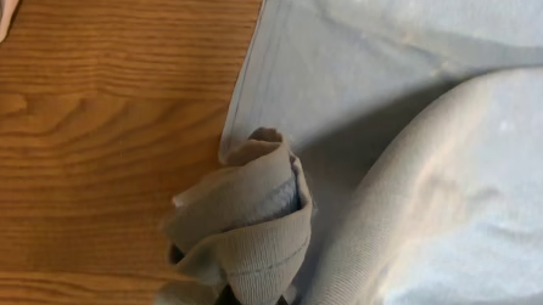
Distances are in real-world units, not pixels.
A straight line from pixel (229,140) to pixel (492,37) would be 18.6 cm long.
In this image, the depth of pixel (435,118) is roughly 26.0 cm.
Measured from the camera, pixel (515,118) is 27.1 cm away.
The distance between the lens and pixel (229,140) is 26.4 cm.
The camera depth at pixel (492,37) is 26.8 cm.
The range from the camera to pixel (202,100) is 26.0 cm.
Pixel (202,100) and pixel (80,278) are 15.2 cm apart.
